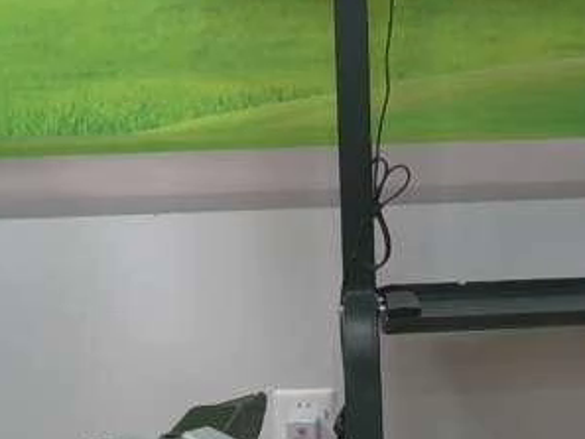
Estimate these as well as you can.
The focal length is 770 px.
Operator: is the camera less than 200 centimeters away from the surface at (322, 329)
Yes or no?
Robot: Yes.
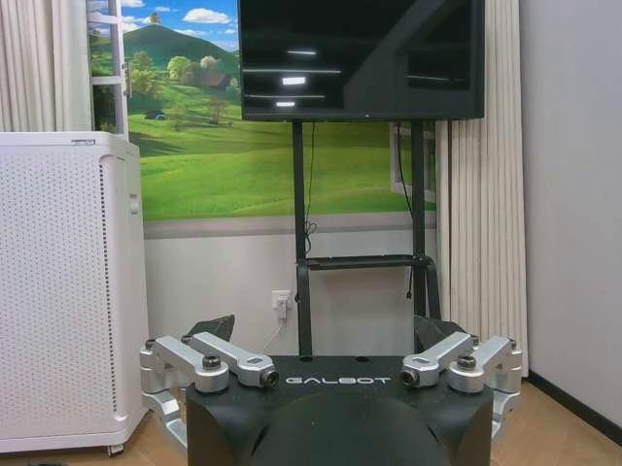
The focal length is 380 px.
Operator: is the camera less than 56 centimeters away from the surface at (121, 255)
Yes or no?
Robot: No.
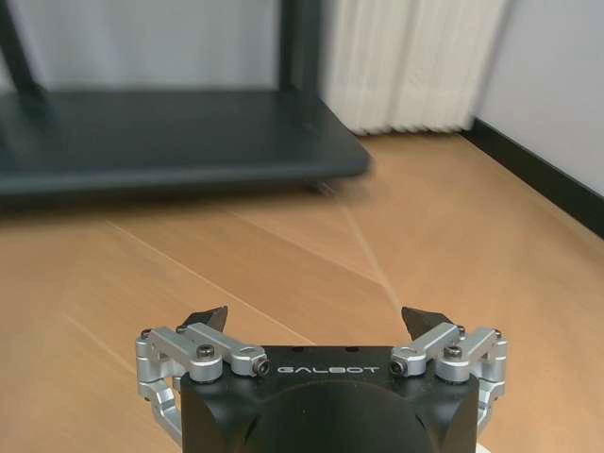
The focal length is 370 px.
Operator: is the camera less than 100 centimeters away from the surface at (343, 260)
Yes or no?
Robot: Yes.
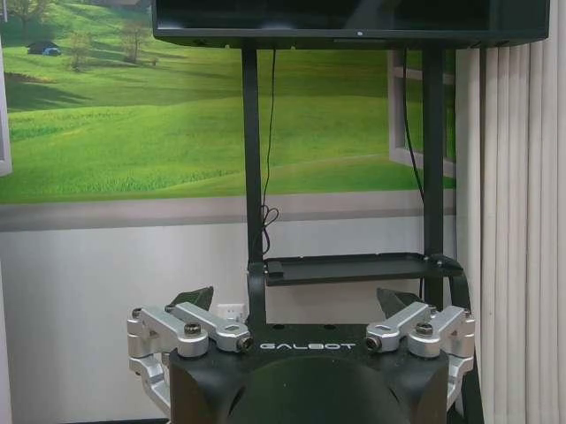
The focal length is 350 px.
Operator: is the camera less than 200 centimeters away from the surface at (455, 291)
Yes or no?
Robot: Yes.
